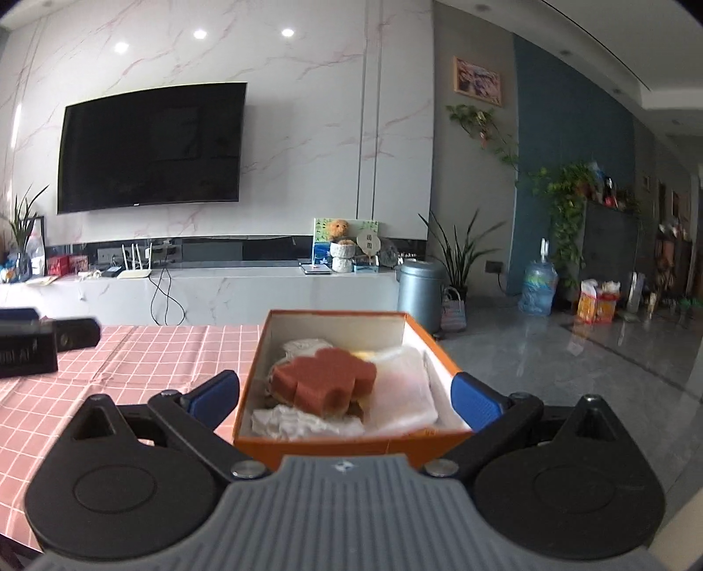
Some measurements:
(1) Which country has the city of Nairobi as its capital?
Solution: Nairobi is the capital of Kenya.
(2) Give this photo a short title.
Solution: Gripper facing an open box indoors
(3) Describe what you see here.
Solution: A black and grey gripper with blue pads is in front of an open, orange-edged box holding a reddish-brown object and whitish plastic-like material, in a large room with a wall-mounted TV, potted plants and a water bottle.
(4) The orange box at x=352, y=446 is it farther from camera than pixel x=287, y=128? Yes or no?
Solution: No
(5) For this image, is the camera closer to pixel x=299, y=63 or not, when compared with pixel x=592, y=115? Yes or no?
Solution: Yes
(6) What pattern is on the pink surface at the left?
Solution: It has a grid of pale lines forming squares.
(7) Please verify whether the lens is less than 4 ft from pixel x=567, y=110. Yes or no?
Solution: No
